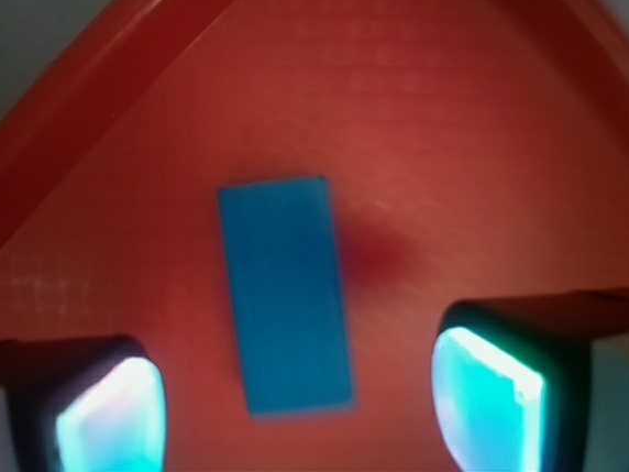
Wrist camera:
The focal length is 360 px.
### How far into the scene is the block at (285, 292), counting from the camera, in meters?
0.109 meters

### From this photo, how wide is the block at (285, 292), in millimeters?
33 millimeters

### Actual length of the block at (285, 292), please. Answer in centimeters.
7.0 centimeters

